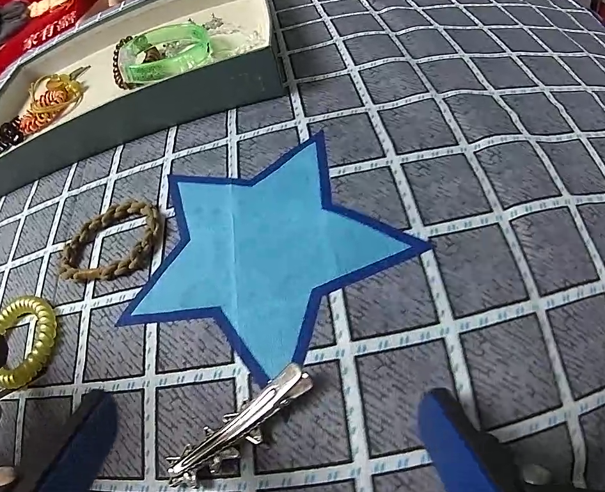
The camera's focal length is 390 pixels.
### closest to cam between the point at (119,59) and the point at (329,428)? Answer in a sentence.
When the point at (119,59) and the point at (329,428) are compared by distance to the camera, the closer is the point at (329,428).

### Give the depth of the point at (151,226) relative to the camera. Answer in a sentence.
The picture puts the point at (151,226) at a depth of 18.0 cm.

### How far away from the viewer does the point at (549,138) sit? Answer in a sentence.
The point at (549,138) is at a depth of 17.8 cm.

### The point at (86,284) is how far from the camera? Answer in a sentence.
The z-distance from the camera to the point at (86,284) is 17.8 cm.

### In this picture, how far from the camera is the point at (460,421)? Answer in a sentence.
The point at (460,421) appears at a camera distance of 8.8 cm.

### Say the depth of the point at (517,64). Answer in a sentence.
The estimated depth of the point at (517,64) from the camera is 21.8 cm.

